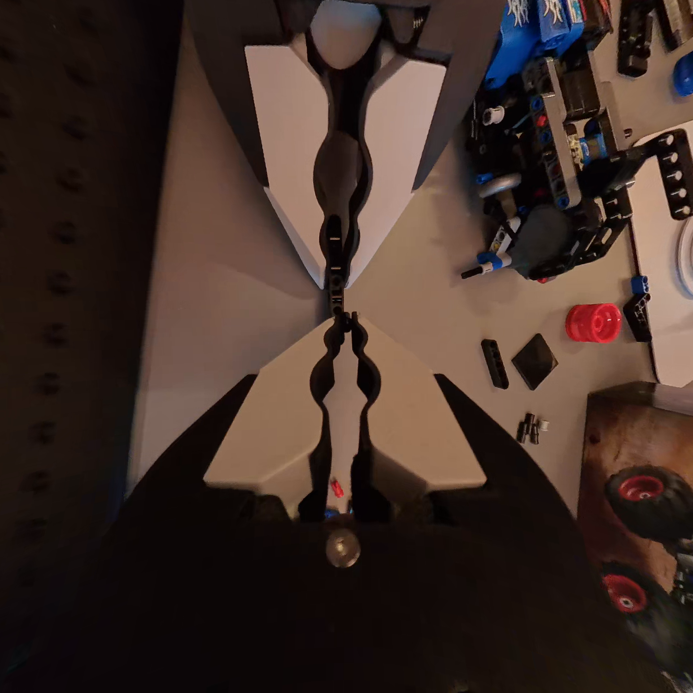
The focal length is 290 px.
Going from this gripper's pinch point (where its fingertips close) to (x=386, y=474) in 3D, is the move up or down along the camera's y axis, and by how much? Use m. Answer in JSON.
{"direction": "down", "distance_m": 0.046}

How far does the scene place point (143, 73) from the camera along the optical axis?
0.428 feet

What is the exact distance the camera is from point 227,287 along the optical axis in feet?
0.53

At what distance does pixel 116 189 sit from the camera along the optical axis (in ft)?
0.42

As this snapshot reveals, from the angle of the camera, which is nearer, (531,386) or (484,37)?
(484,37)

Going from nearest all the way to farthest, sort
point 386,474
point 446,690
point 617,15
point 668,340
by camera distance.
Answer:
point 446,690 < point 386,474 < point 617,15 < point 668,340

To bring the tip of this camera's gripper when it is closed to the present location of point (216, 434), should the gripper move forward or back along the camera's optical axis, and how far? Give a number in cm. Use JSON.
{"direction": "back", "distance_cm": 7.9}

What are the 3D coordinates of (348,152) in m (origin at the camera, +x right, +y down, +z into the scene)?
(0.001, -0.116, 0.173)

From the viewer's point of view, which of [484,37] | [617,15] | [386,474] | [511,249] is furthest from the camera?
[617,15]

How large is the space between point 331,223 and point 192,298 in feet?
0.29

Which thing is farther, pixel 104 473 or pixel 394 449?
pixel 104 473

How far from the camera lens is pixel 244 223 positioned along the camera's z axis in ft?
0.53

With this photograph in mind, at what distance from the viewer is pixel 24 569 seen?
0.13m

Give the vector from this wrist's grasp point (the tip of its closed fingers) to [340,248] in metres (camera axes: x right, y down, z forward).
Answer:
(-0.004, -0.041, 0.011)

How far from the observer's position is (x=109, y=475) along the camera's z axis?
0.14 meters

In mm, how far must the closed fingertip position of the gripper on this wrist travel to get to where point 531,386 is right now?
167

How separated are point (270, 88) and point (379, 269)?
0.353 feet

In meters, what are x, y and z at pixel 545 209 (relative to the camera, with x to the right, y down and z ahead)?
(0.114, -0.079, 0.167)

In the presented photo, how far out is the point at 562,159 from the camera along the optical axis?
141 millimetres

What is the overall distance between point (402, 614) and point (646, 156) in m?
0.20

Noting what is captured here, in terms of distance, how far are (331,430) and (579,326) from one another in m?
0.20

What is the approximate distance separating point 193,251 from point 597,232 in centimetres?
21.0

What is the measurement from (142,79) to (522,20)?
175mm

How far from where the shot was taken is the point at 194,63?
147 mm

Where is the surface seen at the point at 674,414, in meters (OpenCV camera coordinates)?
(0.222, 0.046, 0.197)

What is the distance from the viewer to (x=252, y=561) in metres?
0.05
